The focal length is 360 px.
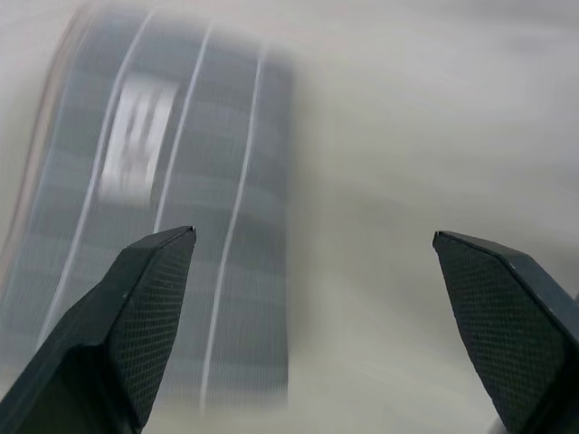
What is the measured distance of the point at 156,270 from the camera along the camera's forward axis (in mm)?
74

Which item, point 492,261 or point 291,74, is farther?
point 291,74

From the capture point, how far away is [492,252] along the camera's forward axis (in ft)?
0.248

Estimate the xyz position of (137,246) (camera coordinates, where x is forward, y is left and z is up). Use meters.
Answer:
(0.079, 0.033, -0.006)

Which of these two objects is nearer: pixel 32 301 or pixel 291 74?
pixel 32 301

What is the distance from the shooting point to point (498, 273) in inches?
2.87

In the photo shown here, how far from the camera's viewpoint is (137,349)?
65 mm

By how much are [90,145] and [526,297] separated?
245 millimetres

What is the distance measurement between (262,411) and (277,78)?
0.228 m

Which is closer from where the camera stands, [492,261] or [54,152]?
[492,261]

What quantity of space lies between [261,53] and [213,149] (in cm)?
10.4

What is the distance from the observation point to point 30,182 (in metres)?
0.212

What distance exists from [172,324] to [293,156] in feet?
0.572

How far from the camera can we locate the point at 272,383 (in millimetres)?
169

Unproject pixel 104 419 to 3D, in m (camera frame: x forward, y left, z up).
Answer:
(0.060, 0.031, -0.034)

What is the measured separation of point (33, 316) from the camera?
17.6 centimetres

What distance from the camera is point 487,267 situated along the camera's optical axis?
0.077 meters

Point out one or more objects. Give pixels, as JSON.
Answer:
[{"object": "pouch", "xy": [163, 226]}]
